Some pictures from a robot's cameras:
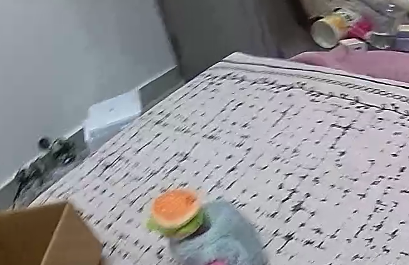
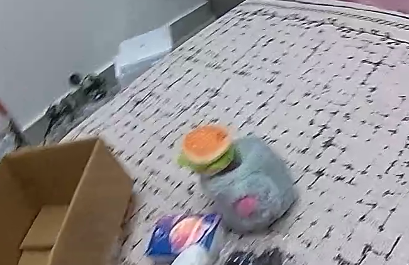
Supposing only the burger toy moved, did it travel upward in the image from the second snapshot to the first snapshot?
no
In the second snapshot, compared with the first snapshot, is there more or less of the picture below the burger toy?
more
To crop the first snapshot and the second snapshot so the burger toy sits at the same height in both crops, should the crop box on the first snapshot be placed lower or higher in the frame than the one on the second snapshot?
lower
